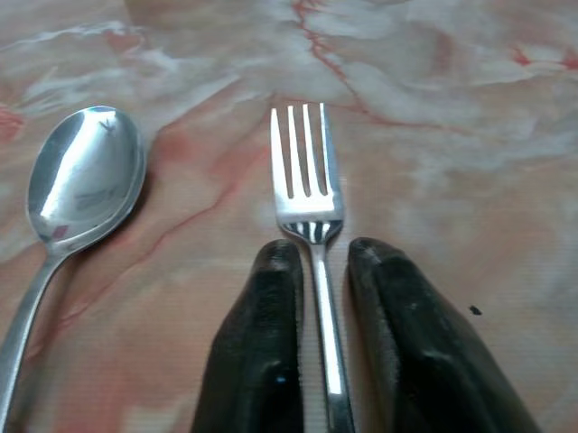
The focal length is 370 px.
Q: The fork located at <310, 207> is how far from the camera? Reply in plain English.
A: I'd estimate 127 mm.
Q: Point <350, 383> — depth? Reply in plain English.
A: 89 mm, roughly.
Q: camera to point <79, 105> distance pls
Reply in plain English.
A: It's 181 mm away.
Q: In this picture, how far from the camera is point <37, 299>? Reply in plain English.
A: 104 mm, roughly.
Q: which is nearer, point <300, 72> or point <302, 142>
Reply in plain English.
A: That's point <302, 142>.
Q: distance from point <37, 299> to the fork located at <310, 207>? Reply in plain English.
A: Somewhere around 86 mm.
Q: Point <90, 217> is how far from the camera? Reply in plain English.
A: 117 mm.
